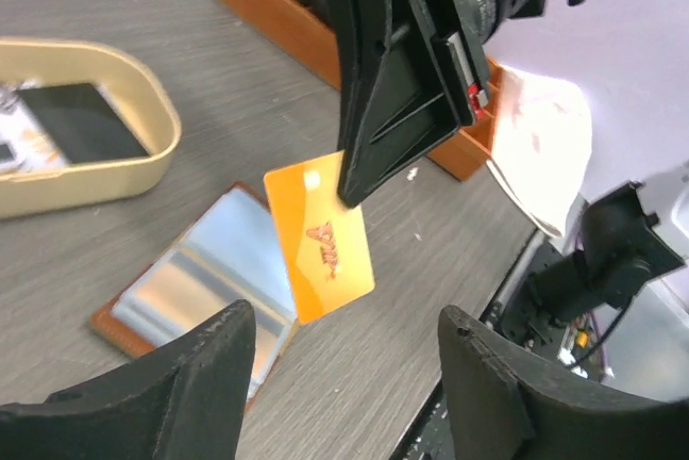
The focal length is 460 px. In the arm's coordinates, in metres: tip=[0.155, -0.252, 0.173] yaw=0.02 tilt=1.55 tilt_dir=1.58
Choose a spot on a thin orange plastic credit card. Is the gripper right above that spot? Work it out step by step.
Thin orange plastic credit card: pixel (320, 228)
Where the gripper would land: (209, 446)
Offset right in the image ≈ 0.014 m
Offset up in the image ≈ 0.086 m
Image right, in the arm's axes = (cos(yaw), sin(yaw)) = (cos(0.02), sin(0.02)) = (1.000, 0.020)
Image up, in the arm's axes = (-sin(yaw), cos(yaw)) = (-0.020, 1.000)
Move = offset right × image right + offset up × image up = 0.014 × (1.000, 0.020) + 0.086 × (-0.020, 1.000) = (0.012, 0.086) m
Target = tip + move = (0.155, -0.252) + (0.012, 0.086) = (0.167, -0.166) m
Distance to move = √(0.012² + 0.086²) = 0.087 m
Lined up (within 0.02 m)? 0.087 ≥ 0.02, so no
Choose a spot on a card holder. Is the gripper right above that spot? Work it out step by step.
Card holder: pixel (219, 265)
Where the gripper would land: (209, 446)
Offset right in the image ≈ -0.020 m (measured in the arm's xy plane; from this camera angle, the point appears right of the landing spot)
Offset up in the image ≈ 0.108 m
Image right, in the arm's axes = (cos(yaw), sin(yaw)) = (cos(0.02), sin(0.02)) = (1.000, 0.020)
Image up, in the arm's axes = (-sin(yaw), cos(yaw)) = (-0.020, 1.000)
Move = offset right × image right + offset up × image up = -0.020 × (1.000, 0.020) + 0.108 × (-0.020, 1.000) = (-0.022, 0.108) m
Target = tip + move = (0.155, -0.252) + (-0.022, 0.108) = (0.133, -0.144) m
Distance to move = √((-0.022)² + 0.108²) = 0.110 m
Lined up (within 0.02 m)? 0.110 ≥ 0.02, so no
